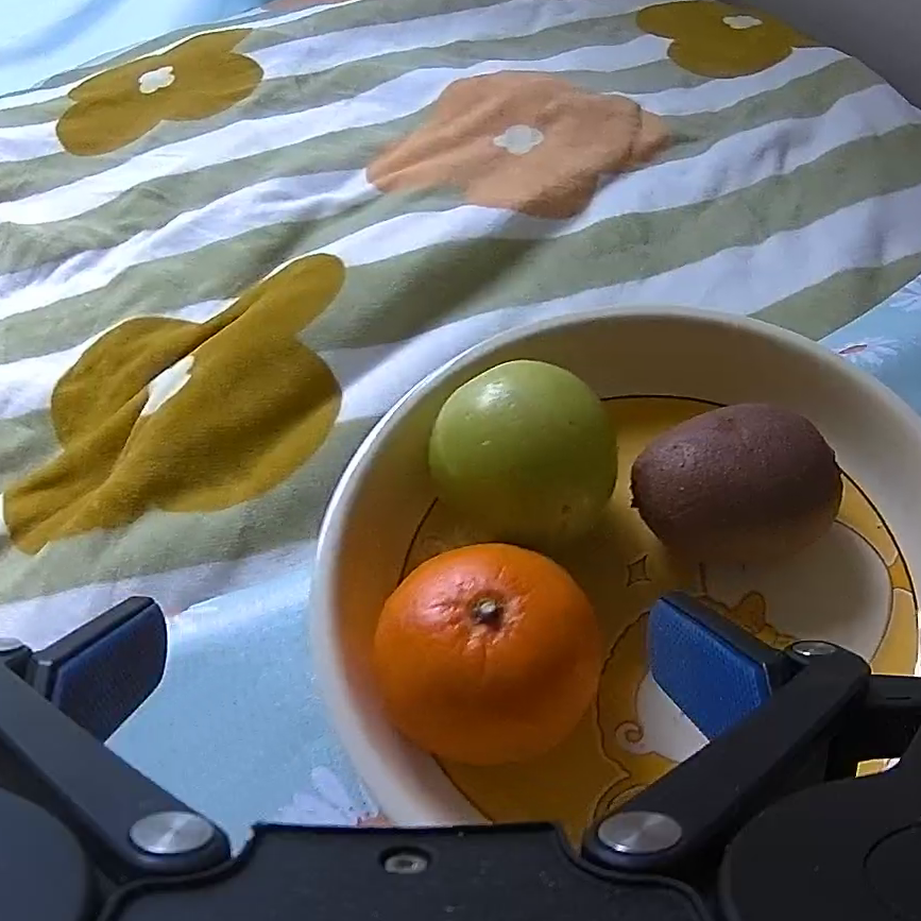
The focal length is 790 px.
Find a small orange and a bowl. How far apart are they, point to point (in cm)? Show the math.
Small orange: at (485, 645), depth ≈ 18.1 cm
Bowl: at (905, 578), depth ≈ 21.2 cm
Gap in the image plane ≈ 14.0 cm
Depth gap = 21.2 - 18.1 = 3.1 cm
Straight-line distance = √(gap in the image plane² + depth gap²) = √(14.0² + 3.1²) = 14.3 cm
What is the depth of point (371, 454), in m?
0.238
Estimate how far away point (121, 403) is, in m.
0.578
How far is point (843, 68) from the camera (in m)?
0.727
